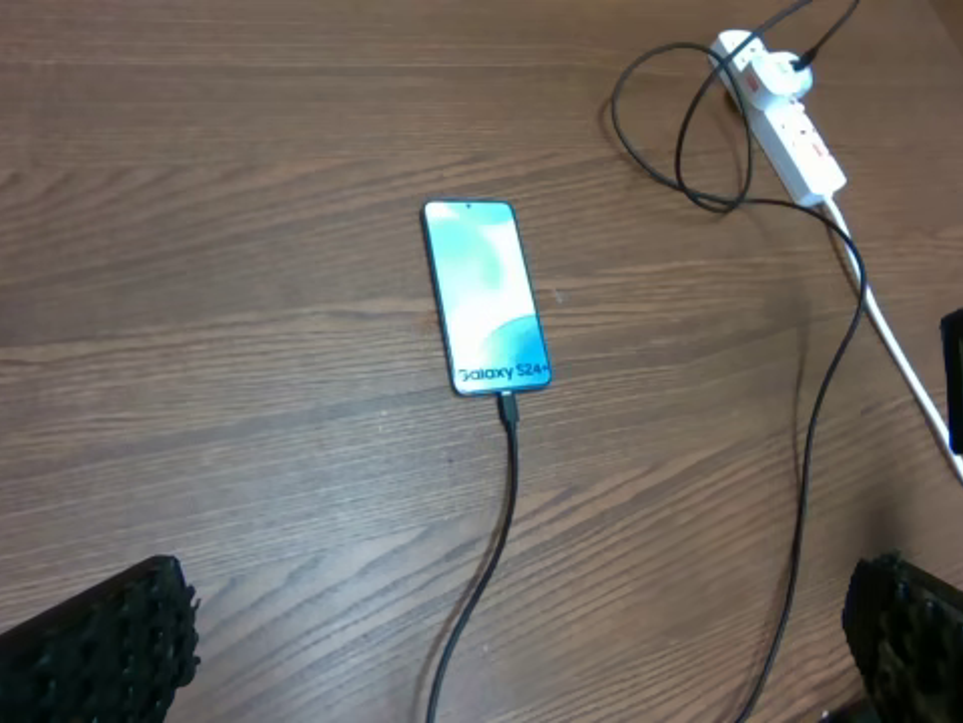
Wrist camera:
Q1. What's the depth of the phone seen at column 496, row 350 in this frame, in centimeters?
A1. 47.6 centimeters.

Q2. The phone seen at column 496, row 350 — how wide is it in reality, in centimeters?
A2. 7.5 centimeters.

